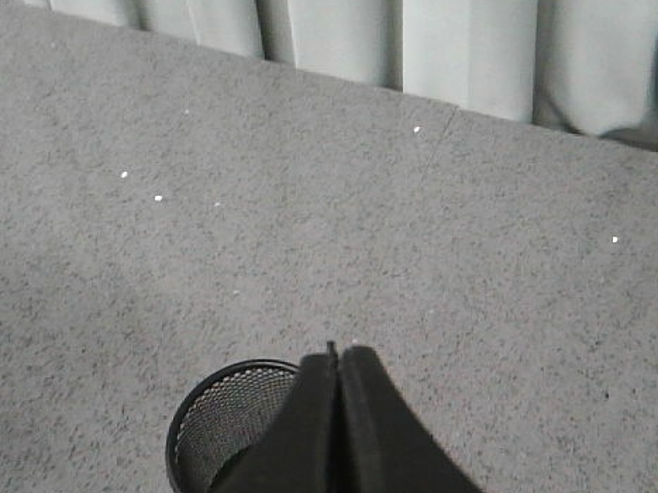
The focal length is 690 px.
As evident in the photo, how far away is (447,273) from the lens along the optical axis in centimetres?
52.8

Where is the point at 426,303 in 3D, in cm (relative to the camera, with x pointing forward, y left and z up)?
(51.1, -7.2, -4.2)

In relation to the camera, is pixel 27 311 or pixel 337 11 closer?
pixel 27 311

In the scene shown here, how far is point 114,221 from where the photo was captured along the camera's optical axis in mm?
579

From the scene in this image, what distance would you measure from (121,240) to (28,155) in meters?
0.148

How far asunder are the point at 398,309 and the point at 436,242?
0.070 metres

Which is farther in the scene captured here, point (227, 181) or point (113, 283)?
point (227, 181)

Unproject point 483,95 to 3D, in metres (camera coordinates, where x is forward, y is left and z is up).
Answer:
(0.624, -0.142, 0.139)

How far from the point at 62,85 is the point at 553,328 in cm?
52.2

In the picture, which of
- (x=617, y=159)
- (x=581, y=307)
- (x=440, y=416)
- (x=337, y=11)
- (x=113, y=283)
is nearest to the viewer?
(x=440, y=416)

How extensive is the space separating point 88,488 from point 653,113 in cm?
53.9

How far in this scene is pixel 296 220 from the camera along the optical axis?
1.869 feet

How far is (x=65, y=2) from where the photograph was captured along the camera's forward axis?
2.511 ft

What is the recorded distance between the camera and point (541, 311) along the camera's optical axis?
1.645 ft

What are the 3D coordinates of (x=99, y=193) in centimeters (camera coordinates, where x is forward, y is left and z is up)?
(60.0, 19.8, 4.6)

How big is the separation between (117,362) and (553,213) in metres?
0.354

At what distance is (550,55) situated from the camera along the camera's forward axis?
2.003ft

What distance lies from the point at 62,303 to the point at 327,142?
0.853 ft

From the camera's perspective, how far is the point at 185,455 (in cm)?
36.8

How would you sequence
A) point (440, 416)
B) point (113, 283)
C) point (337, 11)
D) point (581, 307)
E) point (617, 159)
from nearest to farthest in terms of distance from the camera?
point (440, 416)
point (581, 307)
point (113, 283)
point (617, 159)
point (337, 11)

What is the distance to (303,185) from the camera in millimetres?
594

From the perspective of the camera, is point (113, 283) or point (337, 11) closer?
point (113, 283)

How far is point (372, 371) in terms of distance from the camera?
10.3 centimetres
